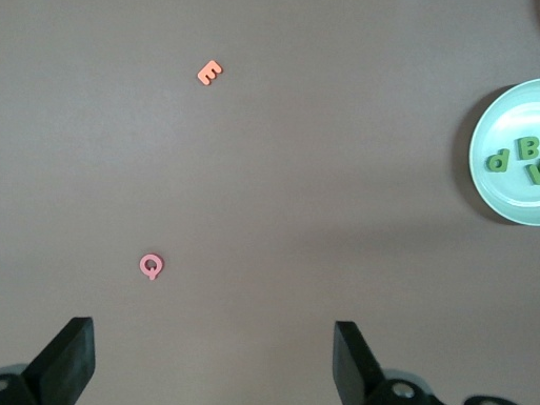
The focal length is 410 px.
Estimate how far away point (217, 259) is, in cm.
60.4
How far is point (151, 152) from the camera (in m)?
0.59
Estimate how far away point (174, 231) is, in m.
0.60
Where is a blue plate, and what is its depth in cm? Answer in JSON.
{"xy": [521, 153], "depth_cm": 55.9}
